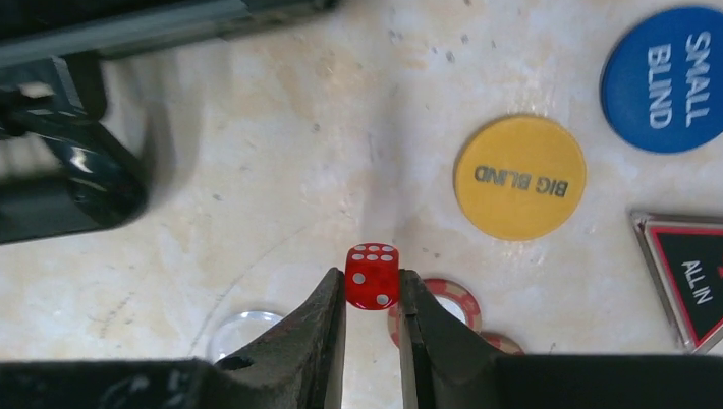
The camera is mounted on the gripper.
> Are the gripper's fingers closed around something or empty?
Closed around something
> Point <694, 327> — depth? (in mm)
165 mm
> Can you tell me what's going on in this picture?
A dark gripper is holding a small red die above a pale, mottled surface scattered with poker pieces, with a dark object off to the left.
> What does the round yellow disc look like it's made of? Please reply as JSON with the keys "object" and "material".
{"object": "round yellow disc", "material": "plastic"}
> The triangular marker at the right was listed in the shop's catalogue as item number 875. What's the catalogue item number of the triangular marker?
The triangular marker's catalogue item number is 875.
